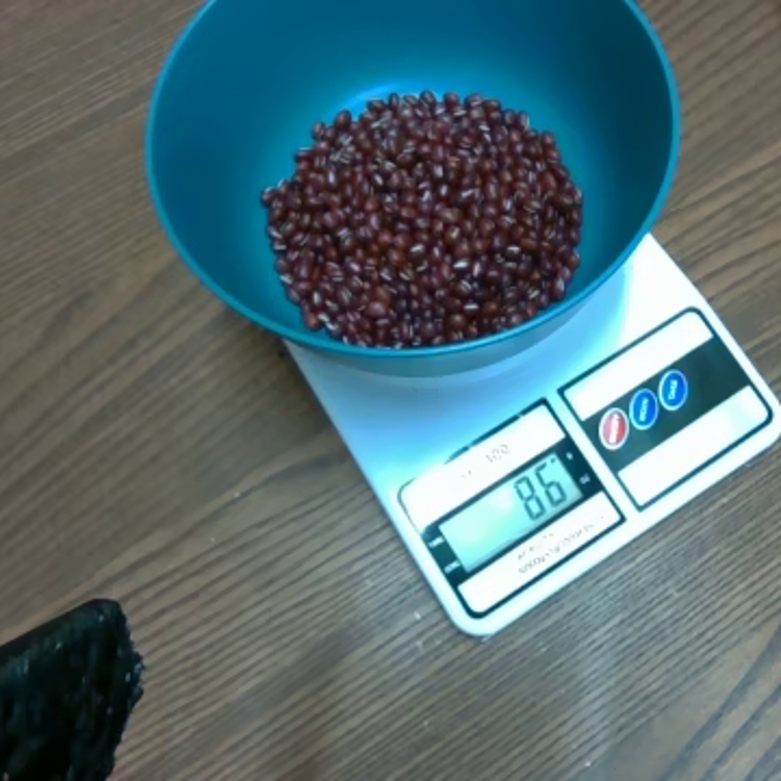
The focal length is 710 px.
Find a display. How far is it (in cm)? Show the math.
Location: (536, 495)
Endpoints: (453, 549), (569, 473)
Apparent size = √((569 - 453)² + (549 - 473)²) = 139 px
True size ≈ 5.2 cm
Distance from the camera = focal length · true size / apparent size = 710 · 5.2 / 139 = 26.6 cm
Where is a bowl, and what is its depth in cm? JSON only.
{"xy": [276, 63], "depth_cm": 26.5}
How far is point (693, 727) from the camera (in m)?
0.253
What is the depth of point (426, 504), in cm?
26.4
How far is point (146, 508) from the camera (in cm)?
28.3
